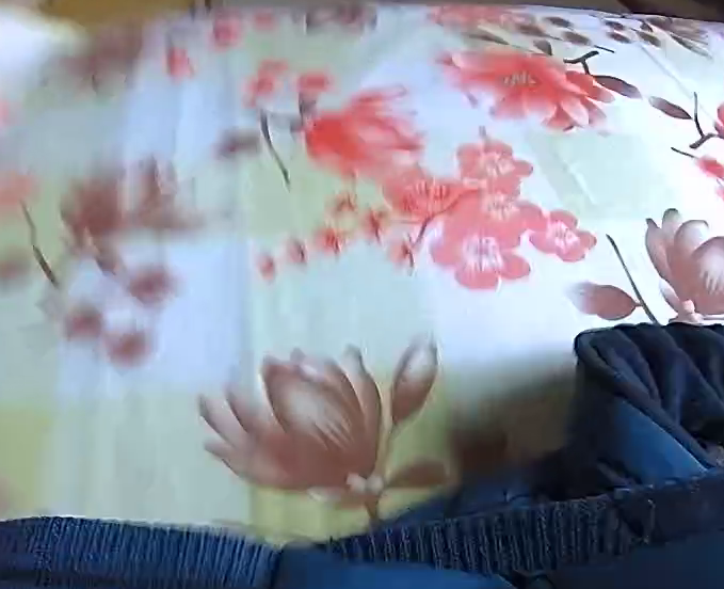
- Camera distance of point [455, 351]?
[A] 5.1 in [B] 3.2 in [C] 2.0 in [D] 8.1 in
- D
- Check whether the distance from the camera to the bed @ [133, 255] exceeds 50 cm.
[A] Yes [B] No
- B
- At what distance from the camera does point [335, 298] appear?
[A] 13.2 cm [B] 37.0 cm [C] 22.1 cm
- C
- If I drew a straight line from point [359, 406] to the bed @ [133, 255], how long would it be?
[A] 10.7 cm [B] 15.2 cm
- A
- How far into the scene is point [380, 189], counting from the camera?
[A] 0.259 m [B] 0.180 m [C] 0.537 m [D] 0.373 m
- A
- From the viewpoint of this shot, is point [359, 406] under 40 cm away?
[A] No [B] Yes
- B
